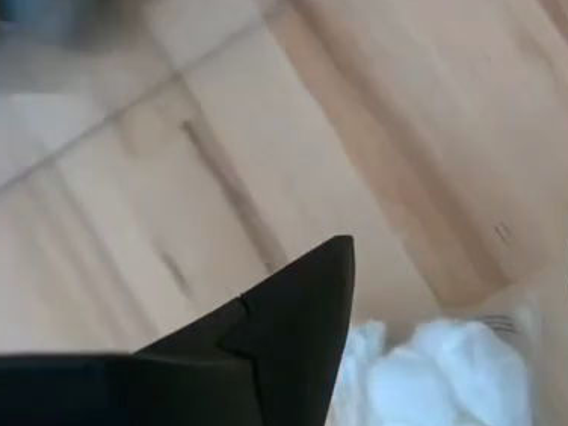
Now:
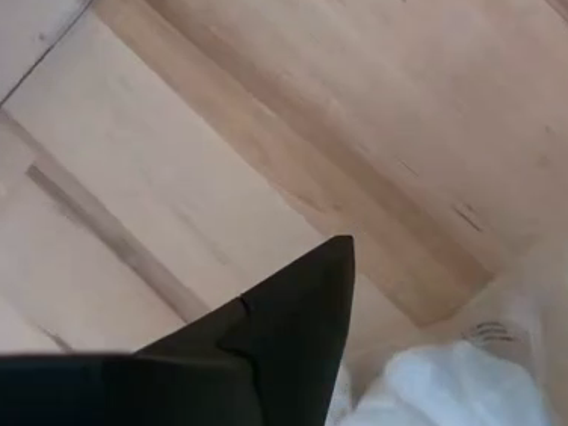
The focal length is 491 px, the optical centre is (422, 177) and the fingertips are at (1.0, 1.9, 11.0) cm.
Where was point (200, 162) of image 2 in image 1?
[312, 147]
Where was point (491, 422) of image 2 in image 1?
[489, 384]
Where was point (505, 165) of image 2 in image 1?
[538, 199]
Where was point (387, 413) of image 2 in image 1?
[413, 359]
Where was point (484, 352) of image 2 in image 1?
[491, 331]
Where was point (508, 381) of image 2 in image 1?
[506, 358]
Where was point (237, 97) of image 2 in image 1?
[354, 107]
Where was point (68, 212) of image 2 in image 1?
[203, 161]
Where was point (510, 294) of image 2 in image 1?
[519, 300]
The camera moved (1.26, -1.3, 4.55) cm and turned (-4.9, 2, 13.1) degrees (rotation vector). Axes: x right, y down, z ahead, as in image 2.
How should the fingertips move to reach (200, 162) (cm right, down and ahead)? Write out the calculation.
Same point in image 1: (312, 147)
Lens distortion: small
Without the rotation = (312, 147) rotated by (4.9, -2, -13.1) degrees = (284, 133)
Disparity in x = 284 − 200 = 84 px
Pixels from centre = 284 − 422 = -138 px
Depth = (focal length × move right − pixels from centre × move ahead) / disparity = (491 × 1.26 − (-138) × 4.55) / 84 = (618.66 − (-627.9)) / 84 = 1246.56 / 84 = 14.8 cm
Right of the camera = (x − centre x) × depth / focal length = (200 − 422) × 14.8 / 491 = -6.7 cm
Down from the camera = (y − centre y) × depth / focal length = (162 − 177) × 14.8 / 491 = -0.5 cm
From the fingertips = (right, down, depth) − fingertips = (-6.7, -0.5, 14.8) − (1.0, 1.9, 11.0) = (-7.7, -2.4, 3.8) cm
Would closing now pinch that exact spot? no
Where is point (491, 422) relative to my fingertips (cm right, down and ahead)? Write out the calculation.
Same point in image 1: (489, 384)
Lens distortion: small
Without the rotation = (489, 384) rotated by (4.9, -2, -13.1) degrees = (509, 318)
Disparity in y = 318 − 422 = -104 px
Pixels from centre = 318 − 177 = 141 px
Depth = (focal length × move down − pixels from centre × move ahead) / disparity = (491 × (-1.3) − 141 × 4.55) / (-104) = (-638.3 − 641.55) / (-104) = -1279.85 / (-104) = 12.3 cm
Right of the camera = (x − centre x) × depth / focal length = (491 − 422) × 12.3 / 491 = 1.7 cm
Down from the camera = (y − centre y) × depth / focal length = (422 − 177) × 12.3 / 491 = 6.1 cm
From the fingertips = (right, down, depth) − fingertips = (1.7, 6.1, 12.3) − (1.0, 1.9, 11.0) = (0.7, 4.2, 1.3) cm
Would closing now pinch that exact spot? no
